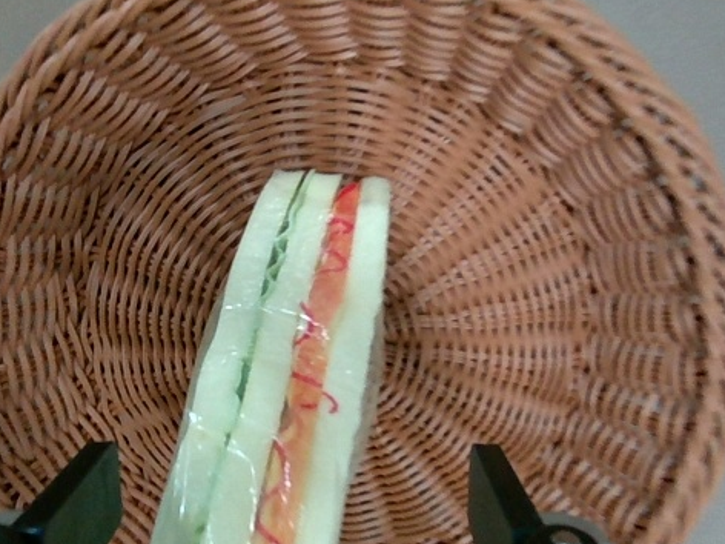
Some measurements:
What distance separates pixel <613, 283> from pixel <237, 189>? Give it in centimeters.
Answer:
15.5 cm.
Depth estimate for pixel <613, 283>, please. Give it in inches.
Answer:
9.4 in.
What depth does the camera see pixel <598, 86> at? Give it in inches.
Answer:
7.7 in.
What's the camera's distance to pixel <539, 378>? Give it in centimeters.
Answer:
25.3 cm.
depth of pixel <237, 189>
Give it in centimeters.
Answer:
24.1 cm.
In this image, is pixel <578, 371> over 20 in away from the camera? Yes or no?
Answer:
No.
